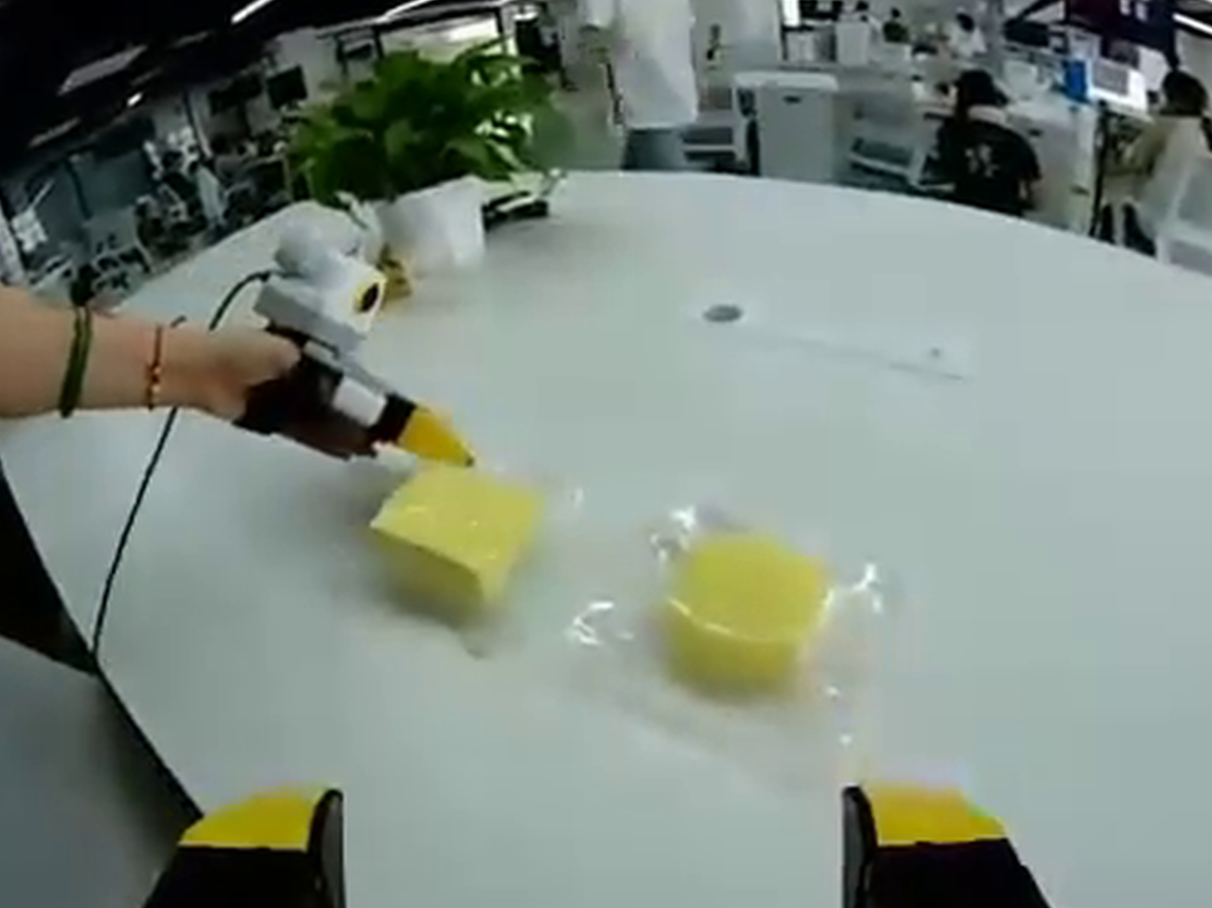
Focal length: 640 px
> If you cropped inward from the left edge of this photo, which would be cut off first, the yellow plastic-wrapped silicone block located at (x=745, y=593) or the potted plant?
The potted plant
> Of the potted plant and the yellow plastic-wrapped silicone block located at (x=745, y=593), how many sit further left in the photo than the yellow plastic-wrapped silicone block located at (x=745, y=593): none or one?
One
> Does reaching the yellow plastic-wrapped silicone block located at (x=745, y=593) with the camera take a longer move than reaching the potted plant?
No
